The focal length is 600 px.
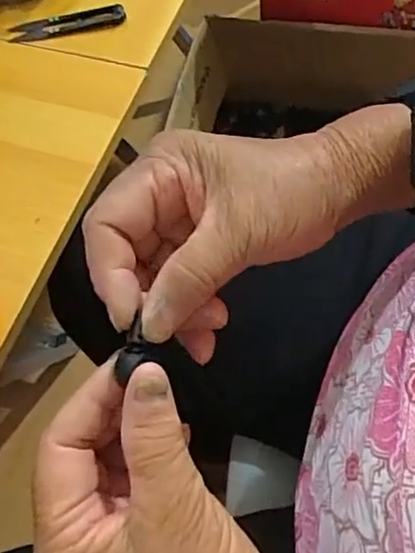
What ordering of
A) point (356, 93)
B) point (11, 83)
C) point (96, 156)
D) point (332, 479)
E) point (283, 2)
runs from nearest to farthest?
point (332, 479)
point (96, 156)
point (11, 83)
point (283, 2)
point (356, 93)

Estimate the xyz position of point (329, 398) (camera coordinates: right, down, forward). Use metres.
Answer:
(0.068, 0.066, 0.338)

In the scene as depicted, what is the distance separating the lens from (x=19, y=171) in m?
0.45

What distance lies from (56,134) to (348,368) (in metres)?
0.28

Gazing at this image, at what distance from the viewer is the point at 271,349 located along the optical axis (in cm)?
47.2

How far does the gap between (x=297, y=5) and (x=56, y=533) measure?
0.83 meters

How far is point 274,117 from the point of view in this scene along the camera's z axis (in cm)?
107.9

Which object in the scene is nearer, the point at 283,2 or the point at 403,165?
the point at 403,165

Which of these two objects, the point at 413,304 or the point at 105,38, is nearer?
the point at 413,304

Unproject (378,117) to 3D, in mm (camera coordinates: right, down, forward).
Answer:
(80, -75, 270)

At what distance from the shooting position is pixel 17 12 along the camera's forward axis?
20.43 inches

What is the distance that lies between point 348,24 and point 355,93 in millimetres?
150

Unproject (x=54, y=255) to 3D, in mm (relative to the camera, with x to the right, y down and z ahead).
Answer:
(-105, -16, 420)

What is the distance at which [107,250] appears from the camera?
0.24 metres

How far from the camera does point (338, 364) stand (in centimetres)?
34.3

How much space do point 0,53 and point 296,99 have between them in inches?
25.31

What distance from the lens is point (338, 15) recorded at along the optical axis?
0.87 metres

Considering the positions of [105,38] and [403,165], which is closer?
[403,165]

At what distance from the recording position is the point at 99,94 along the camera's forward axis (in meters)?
0.48

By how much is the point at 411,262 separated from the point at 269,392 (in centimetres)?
17.2

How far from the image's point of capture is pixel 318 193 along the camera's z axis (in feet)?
0.82

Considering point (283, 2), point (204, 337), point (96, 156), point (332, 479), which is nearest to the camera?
point (204, 337)

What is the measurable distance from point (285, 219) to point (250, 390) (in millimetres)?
245
